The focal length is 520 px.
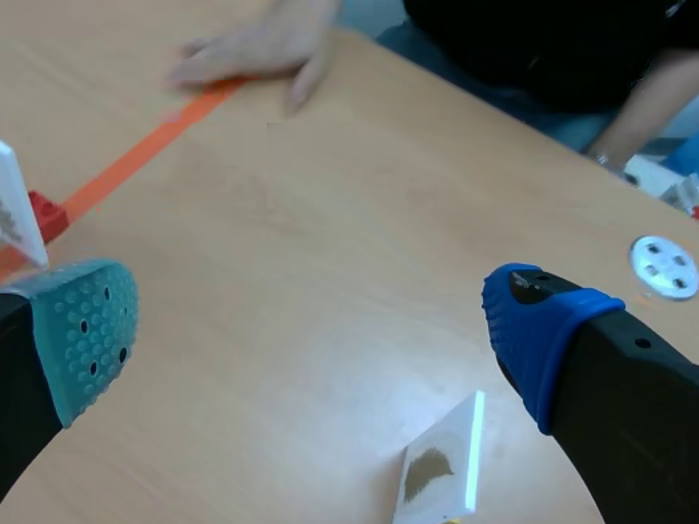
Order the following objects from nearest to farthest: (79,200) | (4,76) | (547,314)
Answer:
(547,314) → (79,200) → (4,76)

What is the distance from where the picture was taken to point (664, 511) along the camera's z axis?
6.9cm

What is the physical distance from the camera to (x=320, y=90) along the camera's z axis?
0.551 metres

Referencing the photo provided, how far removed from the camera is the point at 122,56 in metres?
0.515

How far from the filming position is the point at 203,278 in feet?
1.335

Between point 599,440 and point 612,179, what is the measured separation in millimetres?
572

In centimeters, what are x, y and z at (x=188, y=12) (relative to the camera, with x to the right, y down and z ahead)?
(-17.5, -27.2, 57.2)

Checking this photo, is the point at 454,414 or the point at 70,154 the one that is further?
the point at 70,154

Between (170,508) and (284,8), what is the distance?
46.6 centimetres

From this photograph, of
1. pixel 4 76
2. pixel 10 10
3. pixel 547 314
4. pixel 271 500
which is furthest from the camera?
pixel 10 10

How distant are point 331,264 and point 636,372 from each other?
0.368 metres

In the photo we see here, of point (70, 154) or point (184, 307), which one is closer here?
point (184, 307)

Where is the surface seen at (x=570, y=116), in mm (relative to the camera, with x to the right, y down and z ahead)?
(321, -212, 752)

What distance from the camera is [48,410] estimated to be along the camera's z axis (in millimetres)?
100

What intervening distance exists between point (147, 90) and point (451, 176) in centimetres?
30.6

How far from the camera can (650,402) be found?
0.072 m

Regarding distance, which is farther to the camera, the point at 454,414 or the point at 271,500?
the point at 271,500

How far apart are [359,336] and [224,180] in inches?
7.19

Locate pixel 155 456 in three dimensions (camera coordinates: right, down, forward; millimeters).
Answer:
(-124, 125, 332)

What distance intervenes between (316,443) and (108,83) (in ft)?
1.252

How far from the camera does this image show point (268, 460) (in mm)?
345

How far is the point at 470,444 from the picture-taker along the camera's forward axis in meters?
0.272

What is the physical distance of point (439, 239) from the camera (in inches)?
18.82
